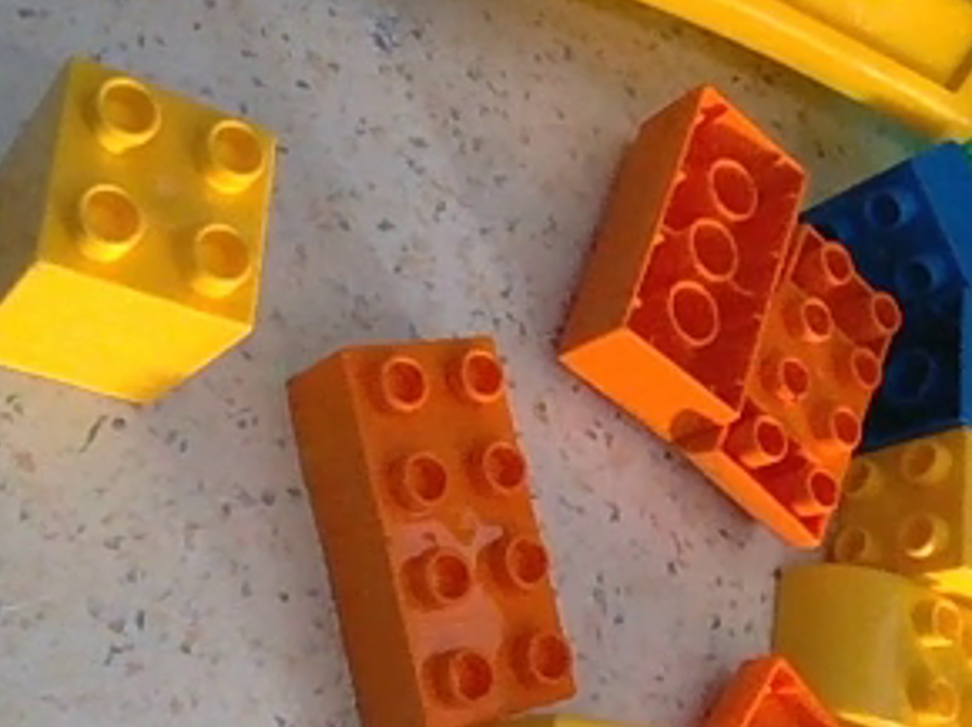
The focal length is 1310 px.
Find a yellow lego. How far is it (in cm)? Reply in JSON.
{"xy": [118, 269], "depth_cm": 17.1}
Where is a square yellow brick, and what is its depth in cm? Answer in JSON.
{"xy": [953, 510], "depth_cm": 26.3}
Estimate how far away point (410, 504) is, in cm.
20.7
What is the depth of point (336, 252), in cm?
23.7
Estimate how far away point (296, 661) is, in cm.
21.6
